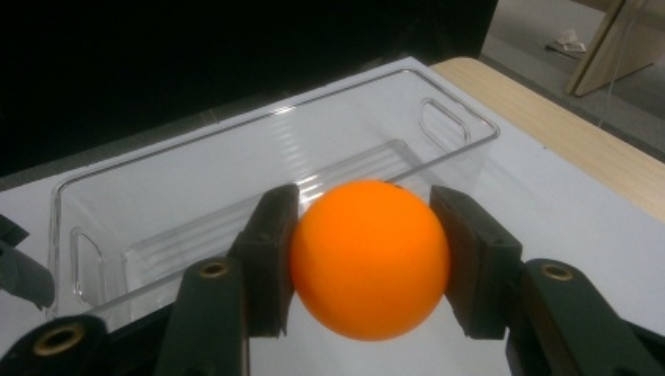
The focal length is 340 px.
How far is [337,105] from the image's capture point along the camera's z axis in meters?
0.26

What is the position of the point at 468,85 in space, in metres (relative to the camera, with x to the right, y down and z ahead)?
(0.168, -0.127, 0.420)

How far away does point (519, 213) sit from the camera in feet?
0.87

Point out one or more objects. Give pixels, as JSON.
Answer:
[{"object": "long clear plastic bin", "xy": [236, 157]}]

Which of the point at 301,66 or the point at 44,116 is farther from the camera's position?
the point at 301,66

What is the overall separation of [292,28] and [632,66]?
1572 millimetres

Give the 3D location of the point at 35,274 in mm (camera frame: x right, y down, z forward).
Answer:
(-77, 23, 88)

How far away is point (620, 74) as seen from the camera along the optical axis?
1.56m

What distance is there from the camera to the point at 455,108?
0.808 feet

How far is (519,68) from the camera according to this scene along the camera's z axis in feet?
5.65

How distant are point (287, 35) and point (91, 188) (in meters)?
1.22

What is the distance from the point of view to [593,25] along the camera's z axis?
6.518ft

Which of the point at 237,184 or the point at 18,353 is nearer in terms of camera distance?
the point at 18,353

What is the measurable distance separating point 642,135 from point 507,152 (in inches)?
58.82

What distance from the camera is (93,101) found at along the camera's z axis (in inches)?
44.06

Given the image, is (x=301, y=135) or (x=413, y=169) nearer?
(x=413, y=169)

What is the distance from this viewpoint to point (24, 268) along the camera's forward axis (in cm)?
8.4

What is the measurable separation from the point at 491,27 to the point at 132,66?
194.7 centimetres
